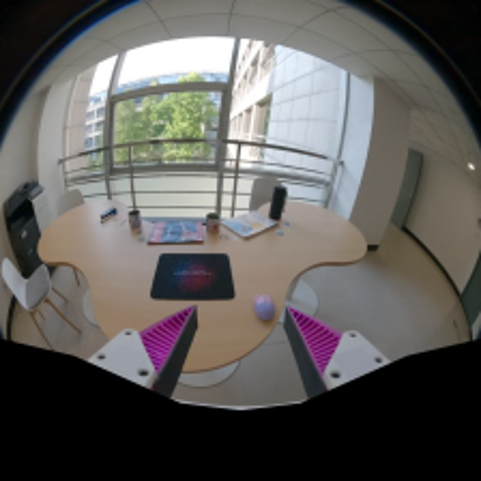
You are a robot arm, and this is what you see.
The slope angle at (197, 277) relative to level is 1 degree.
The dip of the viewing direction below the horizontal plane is 33 degrees.
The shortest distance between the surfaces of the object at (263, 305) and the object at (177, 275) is 7.5cm.
